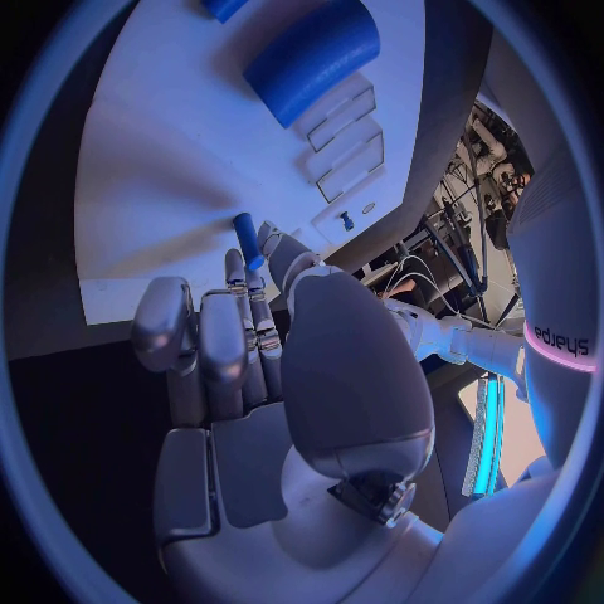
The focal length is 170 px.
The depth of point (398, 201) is 11 inches.
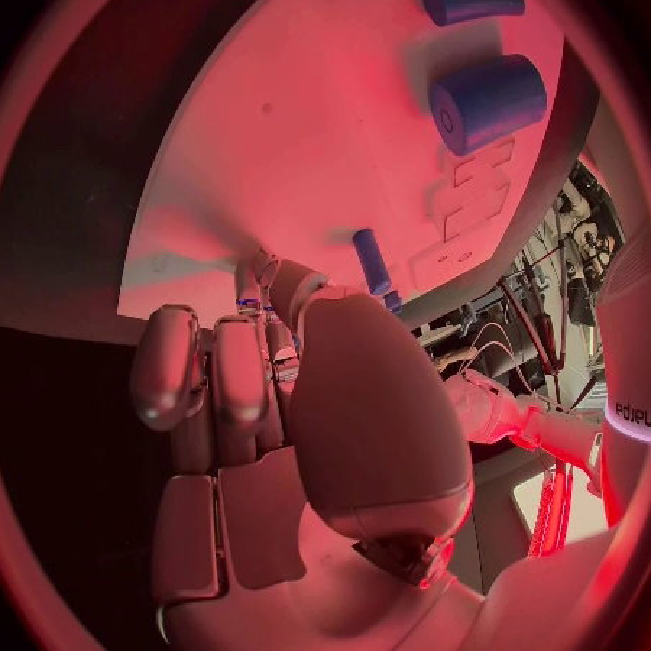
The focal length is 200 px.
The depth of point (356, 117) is 3 inches.
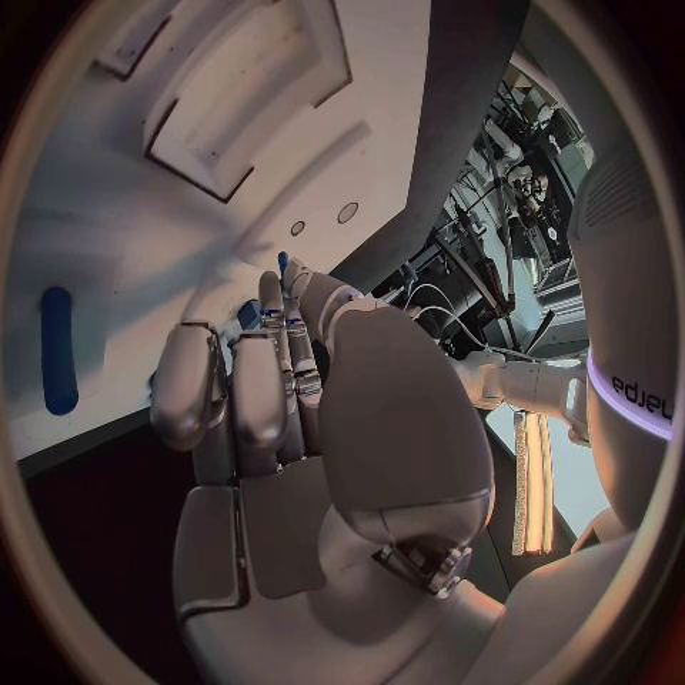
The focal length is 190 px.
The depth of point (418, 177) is 7 inches.
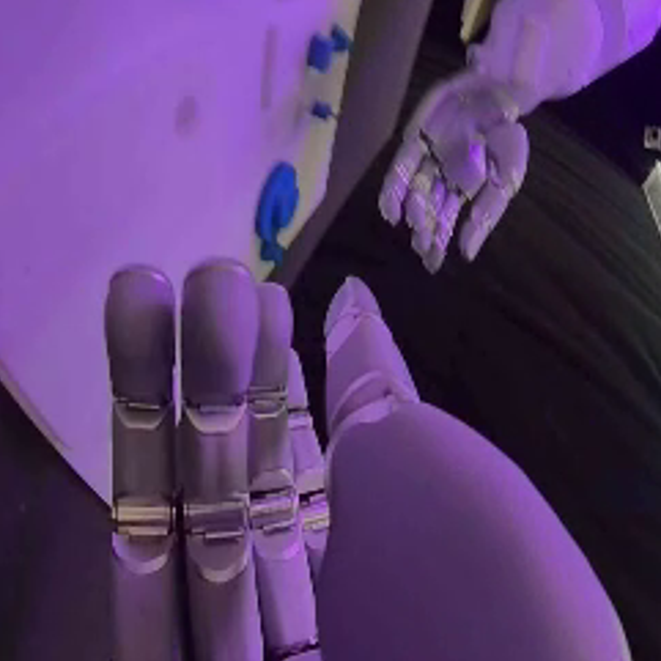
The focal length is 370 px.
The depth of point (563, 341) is 42 inches.
